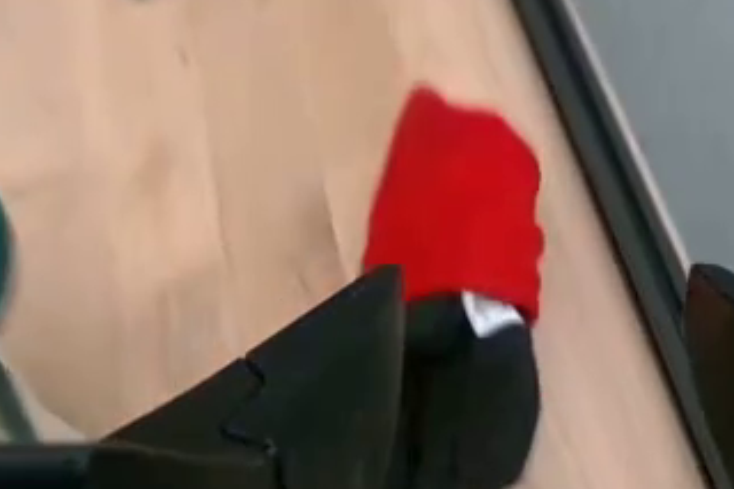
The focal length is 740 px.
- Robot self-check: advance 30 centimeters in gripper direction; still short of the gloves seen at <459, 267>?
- No
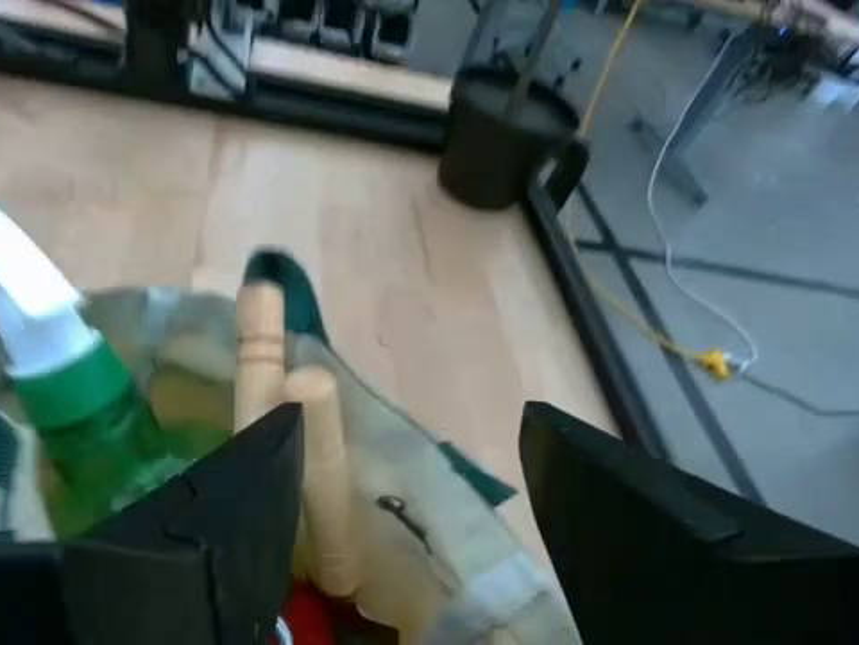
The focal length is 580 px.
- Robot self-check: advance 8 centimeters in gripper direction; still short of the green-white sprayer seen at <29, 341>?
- No
